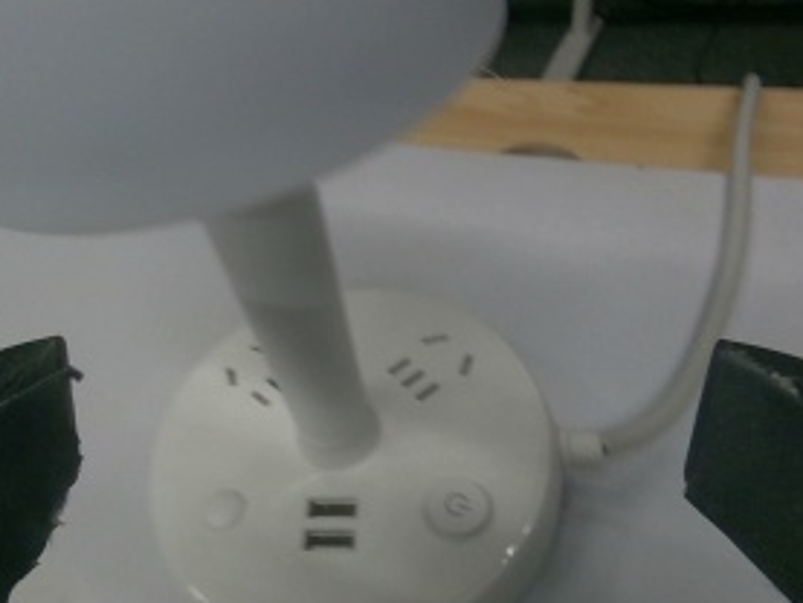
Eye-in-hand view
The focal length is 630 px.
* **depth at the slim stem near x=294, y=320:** 13 cm
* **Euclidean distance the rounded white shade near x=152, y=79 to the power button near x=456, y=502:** 13 cm
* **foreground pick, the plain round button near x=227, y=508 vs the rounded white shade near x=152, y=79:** the rounded white shade
